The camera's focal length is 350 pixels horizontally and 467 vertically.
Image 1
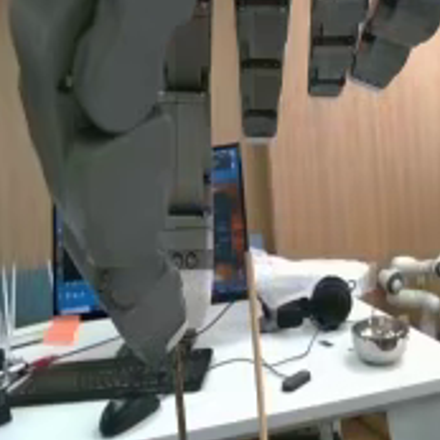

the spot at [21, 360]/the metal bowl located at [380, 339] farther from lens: spot at [21, 360]
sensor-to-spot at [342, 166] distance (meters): 2.50
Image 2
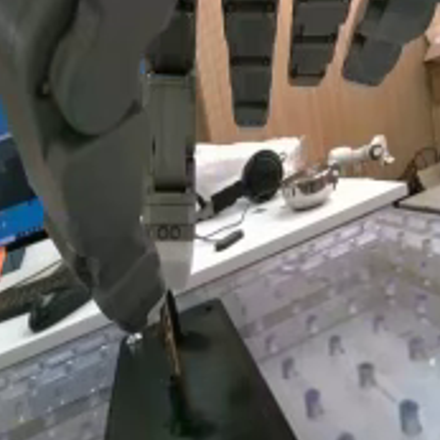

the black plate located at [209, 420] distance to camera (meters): 0.13
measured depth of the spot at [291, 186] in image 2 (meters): 0.70
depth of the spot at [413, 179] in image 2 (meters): 2.71
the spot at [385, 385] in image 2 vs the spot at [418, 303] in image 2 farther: spot at [418, 303] in image 2
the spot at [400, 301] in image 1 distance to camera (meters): 2.29
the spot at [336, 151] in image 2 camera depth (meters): 2.44
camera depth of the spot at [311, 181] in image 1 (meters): 2.48
